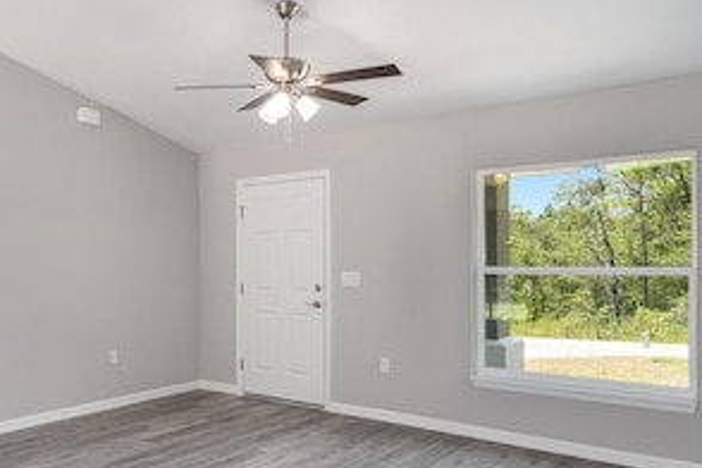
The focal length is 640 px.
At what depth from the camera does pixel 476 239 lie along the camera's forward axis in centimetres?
520

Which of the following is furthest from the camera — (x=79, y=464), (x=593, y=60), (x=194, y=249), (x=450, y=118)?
(x=194, y=249)

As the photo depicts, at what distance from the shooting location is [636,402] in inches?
182

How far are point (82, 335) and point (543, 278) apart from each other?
3.65m

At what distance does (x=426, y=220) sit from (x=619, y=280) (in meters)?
1.36

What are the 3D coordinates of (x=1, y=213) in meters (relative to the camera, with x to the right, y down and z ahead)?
(-2.69, -0.17, 4.49)

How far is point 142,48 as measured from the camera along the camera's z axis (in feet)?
14.5

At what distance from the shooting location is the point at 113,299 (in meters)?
5.48

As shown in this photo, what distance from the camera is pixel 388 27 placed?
160 inches

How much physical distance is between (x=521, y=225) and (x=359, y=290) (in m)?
1.36

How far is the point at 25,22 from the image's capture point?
4115 millimetres

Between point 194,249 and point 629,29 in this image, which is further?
point 194,249

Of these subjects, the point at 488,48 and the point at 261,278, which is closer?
the point at 488,48

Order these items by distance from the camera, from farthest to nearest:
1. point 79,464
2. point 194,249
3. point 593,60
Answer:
1. point 194,249
2. point 593,60
3. point 79,464

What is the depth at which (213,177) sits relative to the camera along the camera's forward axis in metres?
6.52

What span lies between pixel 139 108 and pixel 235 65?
137cm

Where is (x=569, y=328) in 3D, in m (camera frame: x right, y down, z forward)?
(1.44, 0.68, 4.95)

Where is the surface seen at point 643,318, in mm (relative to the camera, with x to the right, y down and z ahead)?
(1809, 577, 4750)

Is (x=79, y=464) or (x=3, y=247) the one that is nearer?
(x=79, y=464)

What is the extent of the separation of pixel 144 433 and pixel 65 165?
232 cm

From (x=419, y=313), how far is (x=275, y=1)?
2703mm

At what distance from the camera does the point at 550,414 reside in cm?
489

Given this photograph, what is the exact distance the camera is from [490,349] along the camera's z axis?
5.16 meters
